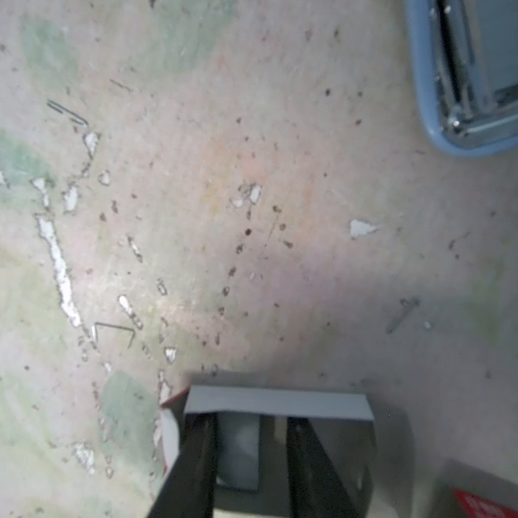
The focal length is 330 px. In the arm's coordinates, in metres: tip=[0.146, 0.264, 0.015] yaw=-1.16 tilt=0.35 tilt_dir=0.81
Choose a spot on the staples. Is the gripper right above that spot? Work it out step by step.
Staples: at (237, 456)
Going straight down, the gripper lands at: (243, 429)
Offset right in the image ≈ -0.001 m
Offset up in the image ≈ -0.005 m
Image right, in the arm's axes = (cos(yaw), sin(yaw)) = (cos(-1.16), sin(-1.16)) = (0.399, -0.917)
Image up, in the arm's axes = (-sin(yaw), cos(yaw)) = (0.917, 0.399)
Move = offset right × image right + offset up × image up = -0.001 × (0.399, -0.917) + (-0.005) × (0.917, 0.399) = (-0.005, -0.001) m
Target = tip + move = (0.146, 0.264) + (-0.005, -0.001) = (0.141, 0.263) m
Length of the move = √((-0.005)² + (-0.001)²) = 0.005 m
Lined up (within 0.02 m)? 0.005 < 0.02, so yes
